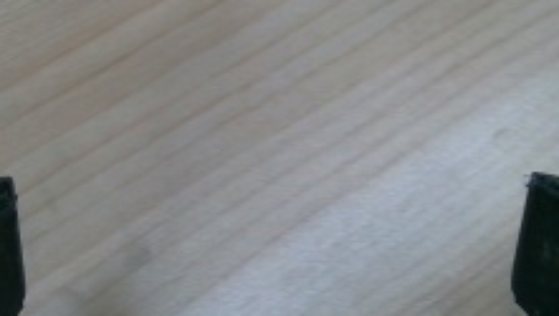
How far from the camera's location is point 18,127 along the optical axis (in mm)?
131

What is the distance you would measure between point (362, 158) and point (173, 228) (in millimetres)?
46

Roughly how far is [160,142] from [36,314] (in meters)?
0.05

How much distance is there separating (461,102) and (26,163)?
10.4cm

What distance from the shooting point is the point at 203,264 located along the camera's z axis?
0.380 ft

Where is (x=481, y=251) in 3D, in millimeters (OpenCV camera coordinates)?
(41, 19, 118)

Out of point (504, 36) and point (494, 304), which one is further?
point (504, 36)

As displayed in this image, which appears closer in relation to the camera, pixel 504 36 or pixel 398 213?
pixel 398 213

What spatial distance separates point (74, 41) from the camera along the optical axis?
0.469 feet

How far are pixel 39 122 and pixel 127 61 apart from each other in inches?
1.08

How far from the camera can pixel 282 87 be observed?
13.6 cm

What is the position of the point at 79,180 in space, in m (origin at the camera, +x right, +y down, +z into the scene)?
(-0.047, 0.005, 0.124)

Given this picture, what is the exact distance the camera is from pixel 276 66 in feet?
0.46

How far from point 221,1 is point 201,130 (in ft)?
0.13

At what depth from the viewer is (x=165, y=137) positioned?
13.0 centimetres

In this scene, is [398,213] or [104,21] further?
[104,21]

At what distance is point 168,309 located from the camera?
0.11m

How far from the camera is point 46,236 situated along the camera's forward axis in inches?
4.66

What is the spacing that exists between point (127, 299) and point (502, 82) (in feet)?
0.33

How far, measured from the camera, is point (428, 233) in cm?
12.0

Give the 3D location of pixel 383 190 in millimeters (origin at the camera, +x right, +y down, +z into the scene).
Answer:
(22, 7, 124)
